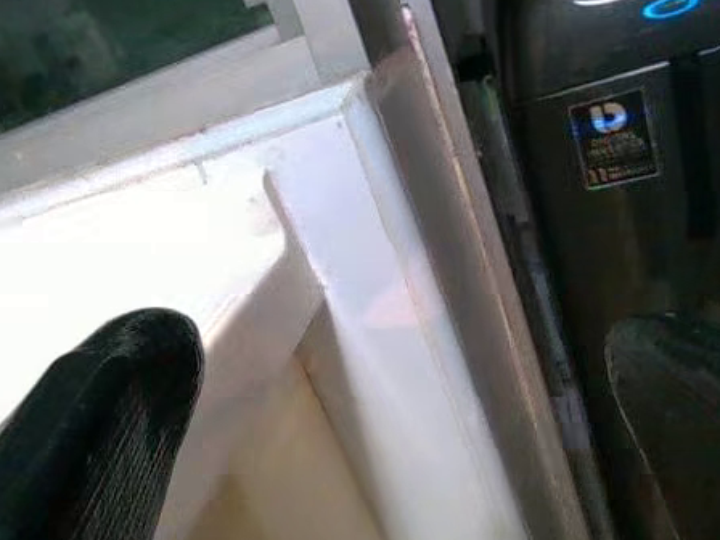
Operator: What distance separates the white ledge seen at (x=166, y=253) from the camera?
Options: 311 millimeters | 660 millimeters
Robot: 311 millimeters
Operator: I want to know how far point (x=494, y=291) is from the camera.
Options: 1798 millimeters | 423 millimeters | 205 millimeters | 872 millimeters
Robot: 423 millimeters
Operator: Which is closer to the camera if you compare point (x=683, y=50) and point (x=564, y=254)?
Options: point (x=564, y=254) | point (x=683, y=50)
Robot: point (x=683, y=50)
Operator: what depth is point (x=457, y=13) at
Options: 399 millimeters | 104 millimeters | 204 millimeters
Robot: 399 millimeters
